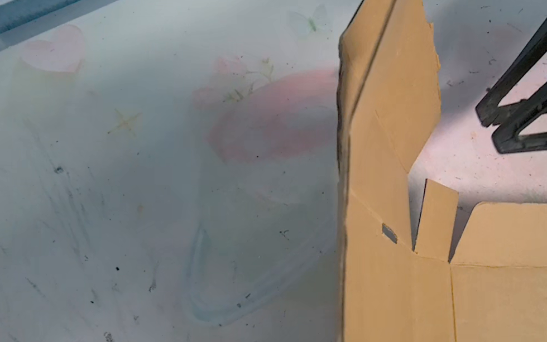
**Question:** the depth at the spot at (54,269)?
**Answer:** 0.308 m

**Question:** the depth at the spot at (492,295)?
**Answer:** 0.258 m

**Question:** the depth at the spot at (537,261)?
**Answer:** 0.261 m

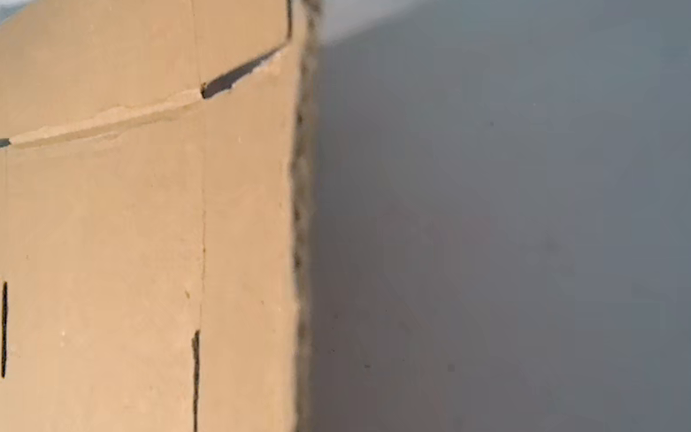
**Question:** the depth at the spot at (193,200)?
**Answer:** 0.155 m

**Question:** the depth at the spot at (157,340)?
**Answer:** 0.165 m

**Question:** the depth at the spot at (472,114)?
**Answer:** 0.136 m

